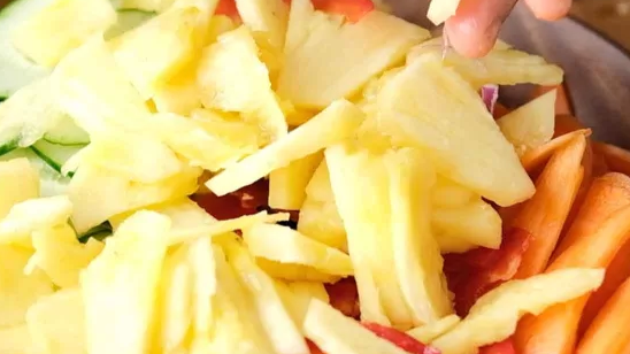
Query: I'd like the distance from the camera to the tomato slice at (319, 1).
A: 59.6 cm
B: 38.5 cm
C: 92.3 cm
D: 142.8 cm
Result: A
Query: In this picture, how far from the camera is the carrot stick at (565, 320)?
A: 50.2 cm
B: 91.1 cm
Result: A
Query: Which sits further from the lens, pixel (328, 264) or pixel (86, 16)?
A: pixel (328, 264)
B: pixel (86, 16)
Result: B
Query: Distance from the carrot stick at (565, 320) to the tomato slice at (319, 1)?
A: 14.9 cm
B: 6.9 cm
Result: A
Query: Camera-to-pixel (535, 139) range?
A: 27.1 cm
B: 116.8 cm
C: 56.3 cm
Result: C
Query: Camera distance of pixel (492, 314)?
A: 50.1 cm
B: 28.7 cm
Result: A
